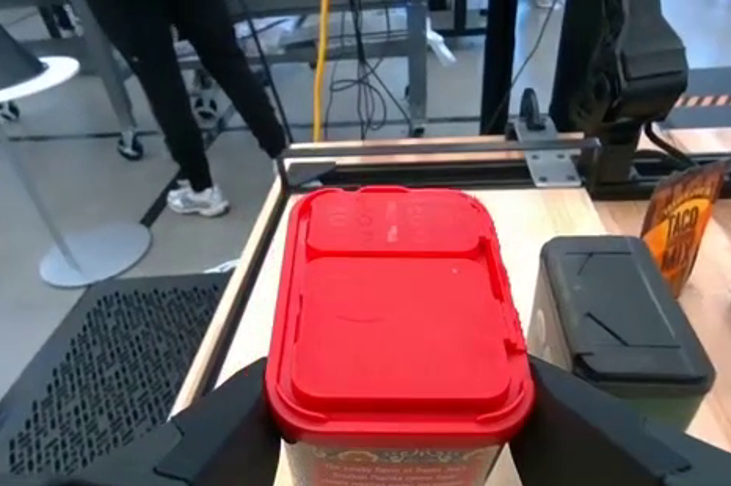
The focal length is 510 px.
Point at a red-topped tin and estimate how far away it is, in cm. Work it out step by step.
Location: (399, 381)
Edges: (267, 372), (527, 372)
Size in pixels = 527 − 267 = 260 px
Actual size ≈ 4.7 cm
Depth = focal length × actual size ÷ size in pixels = 510 × 4.7 ÷ 260 = 9.2 cm
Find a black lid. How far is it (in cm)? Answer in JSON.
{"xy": [632, 339], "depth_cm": 12.2}
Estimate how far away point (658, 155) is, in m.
0.58
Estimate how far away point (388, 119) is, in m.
2.47
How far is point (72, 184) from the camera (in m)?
2.39
